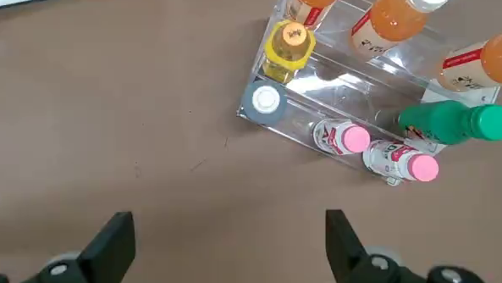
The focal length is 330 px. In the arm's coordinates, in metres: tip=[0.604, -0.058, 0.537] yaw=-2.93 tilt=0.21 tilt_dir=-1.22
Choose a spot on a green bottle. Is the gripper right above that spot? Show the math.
Green bottle: pixel (446, 122)
Where the gripper would land: (255, 147)
Gap right in the picture ~ 0.272 m
Gap up in the picture ~ 0.045 m
Picture right, in the arm's axes = (cos(yaw), sin(yaw)) = (cos(-2.93), sin(-2.93)) = (-0.978, -0.210)
Picture up, in the arm's axes = (-sin(yaw), cos(yaw)) = (0.210, -0.978)
Move = gap right * picture right + gap up * picture up = 0.272 * (-0.978, -0.210) + 0.045 * (0.210, -0.978) = (-0.257, -0.101) m
Goal = tip + move = (0.604, -0.058) + (-0.257, -0.101) = (0.347, -0.159) m
Length of the move = sqrt((-0.257)**2 + (-0.101)**2) = 0.276 m
Lined up (within 0.02 m)? 0.276 >= 0.02, so no
